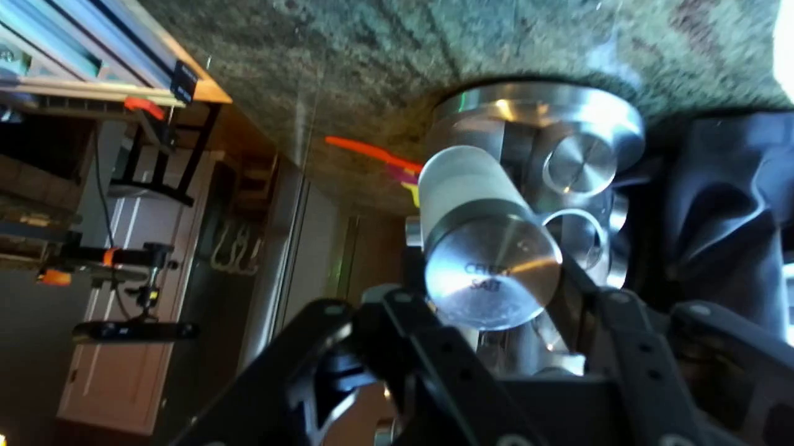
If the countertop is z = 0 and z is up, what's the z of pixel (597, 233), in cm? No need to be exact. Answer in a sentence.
Relative to the countertop, the height of pixel (597, 233) is 11 cm.
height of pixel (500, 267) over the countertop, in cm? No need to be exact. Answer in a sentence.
Measured up from the countertop, pixel (500, 267) is at 18 cm.
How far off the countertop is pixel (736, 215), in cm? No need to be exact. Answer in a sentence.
Pixel (736, 215) is 6 cm above the countertop.
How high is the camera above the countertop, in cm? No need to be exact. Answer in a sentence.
The lens's height over the countertop is 20 cm.
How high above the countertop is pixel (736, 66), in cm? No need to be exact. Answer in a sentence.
Pixel (736, 66) is 0 cm above the countertop.
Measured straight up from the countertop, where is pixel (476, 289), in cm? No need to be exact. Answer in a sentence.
Relative to the countertop, the height of pixel (476, 289) is 18 cm.
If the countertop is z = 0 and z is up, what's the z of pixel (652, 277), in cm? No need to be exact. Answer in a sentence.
Pixel (652, 277) is 10 cm above the countertop.
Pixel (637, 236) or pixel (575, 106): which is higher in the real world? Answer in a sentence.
The one that's higher is pixel (637, 236).
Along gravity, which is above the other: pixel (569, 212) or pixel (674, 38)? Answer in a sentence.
The one that's higher is pixel (569, 212).
